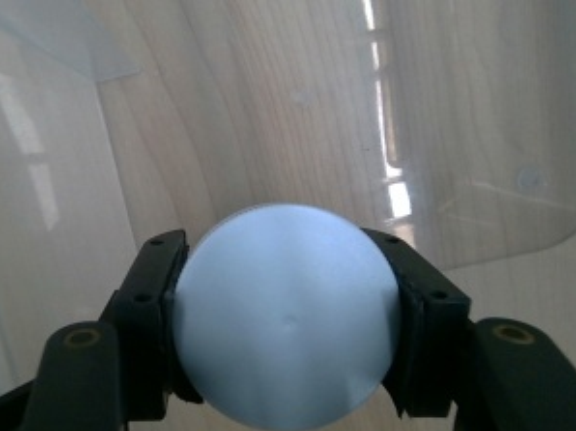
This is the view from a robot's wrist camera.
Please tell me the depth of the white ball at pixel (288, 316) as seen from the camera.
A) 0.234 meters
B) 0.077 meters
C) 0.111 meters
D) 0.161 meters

B

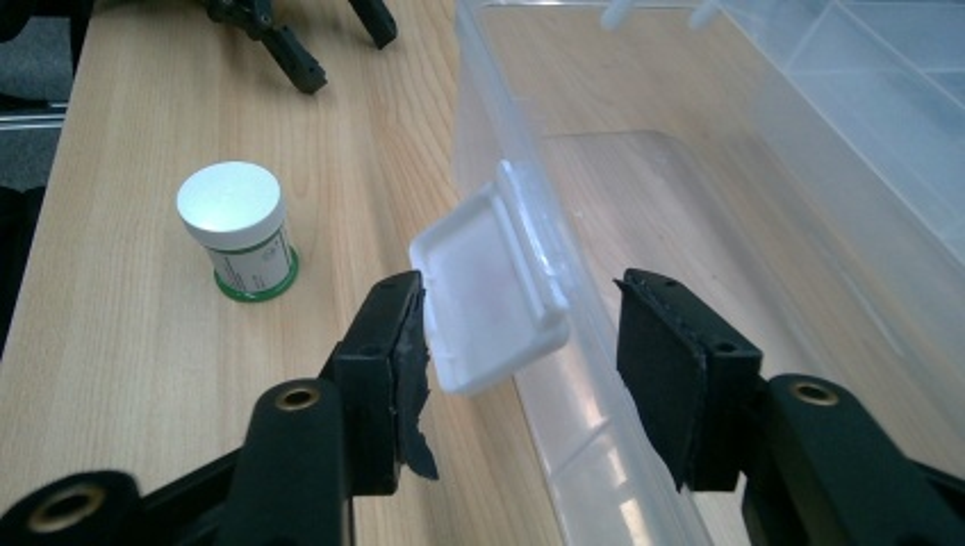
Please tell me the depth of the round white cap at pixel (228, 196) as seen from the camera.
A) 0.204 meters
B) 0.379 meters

A

